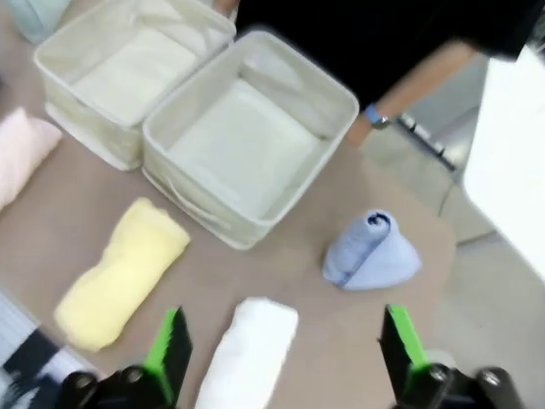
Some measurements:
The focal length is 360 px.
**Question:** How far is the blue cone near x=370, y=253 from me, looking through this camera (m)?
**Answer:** 0.485

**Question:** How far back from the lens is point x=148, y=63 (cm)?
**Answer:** 60.2

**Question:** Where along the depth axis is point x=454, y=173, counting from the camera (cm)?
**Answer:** 197.4

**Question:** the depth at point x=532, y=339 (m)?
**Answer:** 1.961

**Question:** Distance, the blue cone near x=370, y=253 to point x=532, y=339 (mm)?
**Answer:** 2456

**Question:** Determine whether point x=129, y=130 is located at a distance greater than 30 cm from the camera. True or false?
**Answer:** True.

